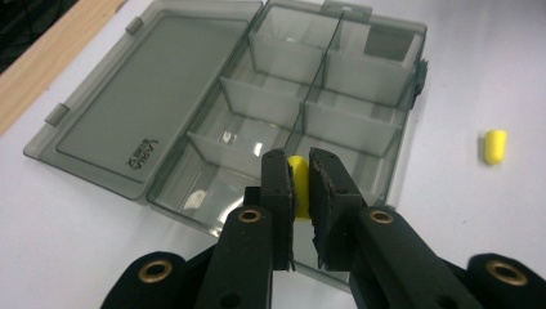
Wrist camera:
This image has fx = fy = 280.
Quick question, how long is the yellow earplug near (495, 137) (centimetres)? Approx. 2.4 centimetres
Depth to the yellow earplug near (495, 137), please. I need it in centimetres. Approx. 19.9 centimetres
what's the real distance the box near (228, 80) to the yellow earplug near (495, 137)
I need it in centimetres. Approx. 19.5 centimetres
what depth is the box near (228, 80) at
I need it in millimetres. Approx. 198 millimetres
